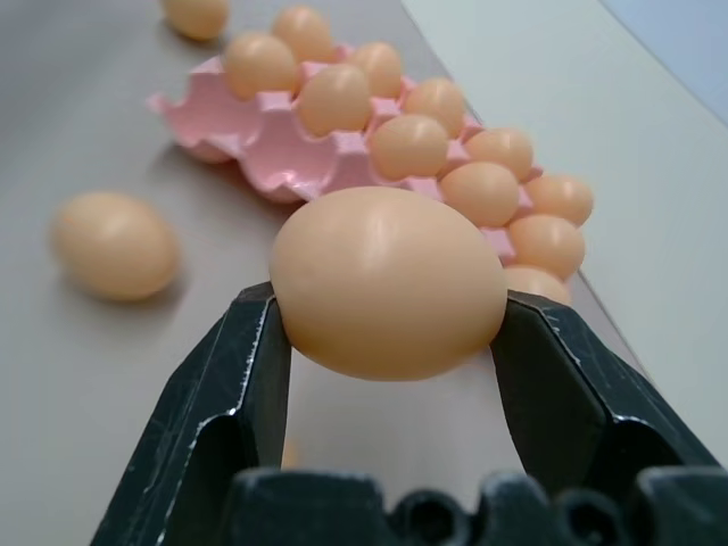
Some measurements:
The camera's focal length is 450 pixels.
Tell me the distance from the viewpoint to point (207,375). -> approximately 6.5 centimetres
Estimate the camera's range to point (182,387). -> approximately 6.4 centimetres
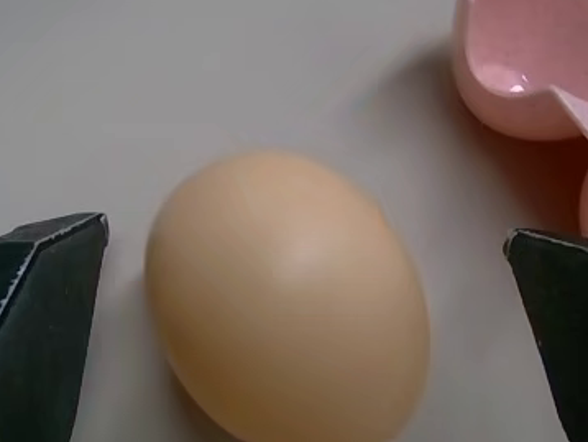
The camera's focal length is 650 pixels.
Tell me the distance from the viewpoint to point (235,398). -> approximately 8.5 centimetres
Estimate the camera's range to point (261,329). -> approximately 8.2 centimetres
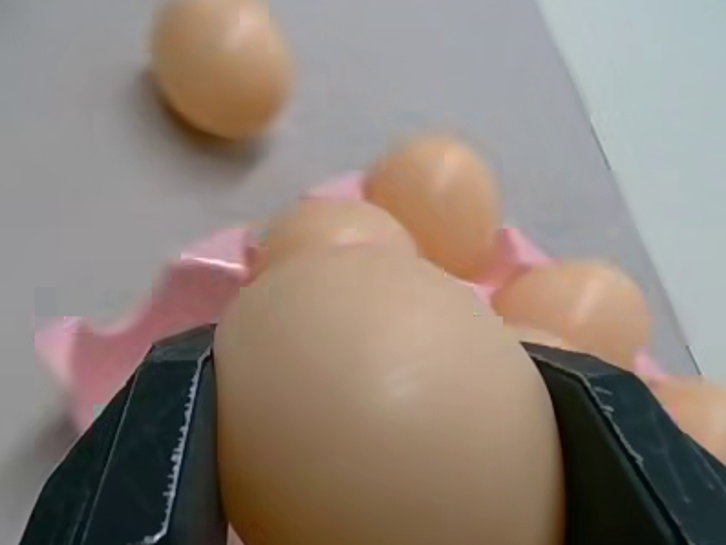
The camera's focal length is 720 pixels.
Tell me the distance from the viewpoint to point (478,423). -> approximately 7.4 centimetres
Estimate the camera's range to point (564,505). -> approximately 7.7 centimetres
